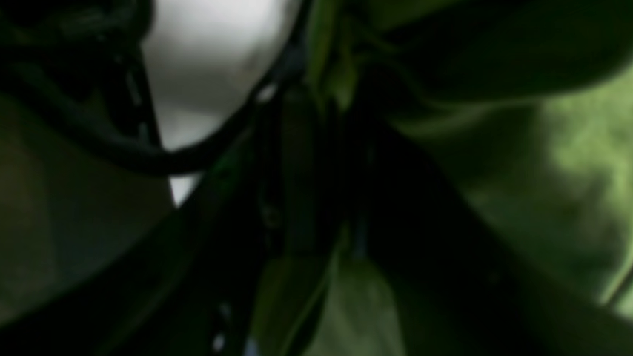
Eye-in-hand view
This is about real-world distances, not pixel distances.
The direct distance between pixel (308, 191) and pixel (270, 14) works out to 0.172 m.
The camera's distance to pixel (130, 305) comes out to 0.054 m.
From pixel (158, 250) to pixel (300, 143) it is 0.041 m.
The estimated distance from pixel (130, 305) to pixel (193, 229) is 0.018 m.
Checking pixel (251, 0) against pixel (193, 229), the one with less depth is pixel (193, 229).
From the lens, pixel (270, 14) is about 0.234 m away.
